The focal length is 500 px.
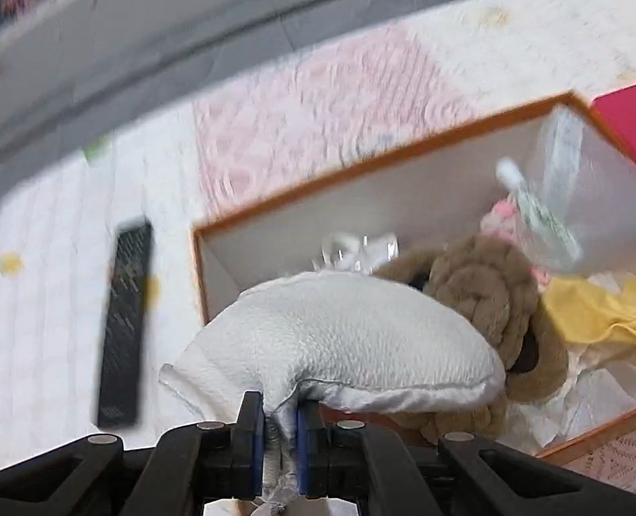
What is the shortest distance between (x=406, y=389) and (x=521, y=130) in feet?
0.843

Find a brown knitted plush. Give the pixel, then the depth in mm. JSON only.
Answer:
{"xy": [486, 294], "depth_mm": 277}

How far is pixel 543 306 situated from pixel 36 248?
0.560 metres

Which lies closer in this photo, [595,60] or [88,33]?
[595,60]

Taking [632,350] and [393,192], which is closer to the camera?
[632,350]

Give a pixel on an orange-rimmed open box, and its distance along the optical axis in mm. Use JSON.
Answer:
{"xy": [378, 163], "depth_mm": 333}

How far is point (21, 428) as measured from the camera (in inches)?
16.56

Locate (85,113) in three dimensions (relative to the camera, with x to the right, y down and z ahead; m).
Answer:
(-0.754, -0.487, 1.473)

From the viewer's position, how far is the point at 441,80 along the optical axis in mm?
512

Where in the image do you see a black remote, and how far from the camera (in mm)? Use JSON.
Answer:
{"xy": [127, 327], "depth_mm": 439}

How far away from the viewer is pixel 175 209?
0.515 metres

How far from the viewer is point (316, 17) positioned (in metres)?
1.369

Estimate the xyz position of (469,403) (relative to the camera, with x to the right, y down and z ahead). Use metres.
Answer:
(0.051, 0.047, 0.156)

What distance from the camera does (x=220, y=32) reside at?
1476mm

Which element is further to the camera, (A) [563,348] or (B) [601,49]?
(B) [601,49]

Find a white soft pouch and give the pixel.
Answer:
[338,337]

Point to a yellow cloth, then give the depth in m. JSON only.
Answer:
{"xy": [626, 320], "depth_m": 0.284}

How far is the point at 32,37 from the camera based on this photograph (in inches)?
55.56

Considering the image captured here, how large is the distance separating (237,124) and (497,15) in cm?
35.8

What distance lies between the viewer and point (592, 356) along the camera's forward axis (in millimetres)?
293

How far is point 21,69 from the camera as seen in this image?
1.486m

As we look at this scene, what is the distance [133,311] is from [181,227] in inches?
4.00

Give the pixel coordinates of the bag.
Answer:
(593, 193)
